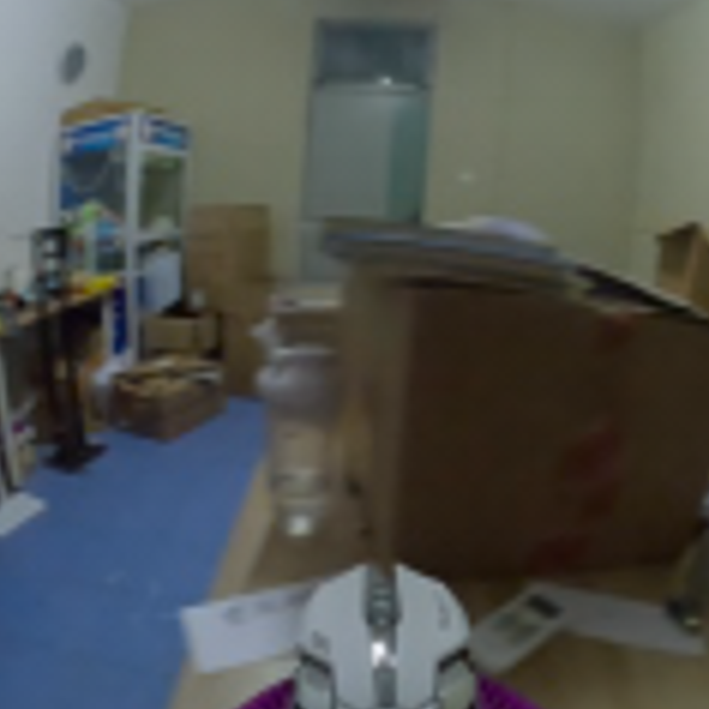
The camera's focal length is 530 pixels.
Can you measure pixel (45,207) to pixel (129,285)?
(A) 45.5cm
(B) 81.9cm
(B) 81.9cm
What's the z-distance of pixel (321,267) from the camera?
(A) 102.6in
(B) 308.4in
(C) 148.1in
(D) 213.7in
(C) 148.1in
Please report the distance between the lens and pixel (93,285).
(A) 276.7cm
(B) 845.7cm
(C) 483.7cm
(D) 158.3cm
(A) 276.7cm
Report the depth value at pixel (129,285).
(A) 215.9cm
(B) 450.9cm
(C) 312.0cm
(C) 312.0cm
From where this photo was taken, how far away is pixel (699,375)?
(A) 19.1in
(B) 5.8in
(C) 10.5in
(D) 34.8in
(A) 19.1in
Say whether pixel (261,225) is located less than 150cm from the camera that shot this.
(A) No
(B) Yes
(A) No
